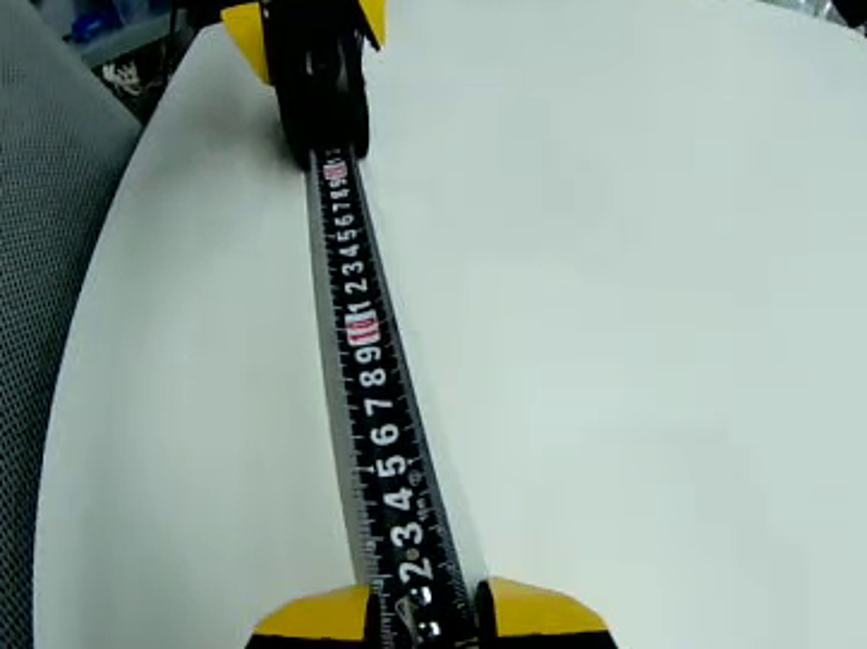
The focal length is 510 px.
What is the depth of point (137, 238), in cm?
22.7
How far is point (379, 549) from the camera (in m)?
0.121
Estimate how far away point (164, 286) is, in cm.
20.4
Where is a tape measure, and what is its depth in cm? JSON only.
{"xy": [396, 520], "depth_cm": 12.5}
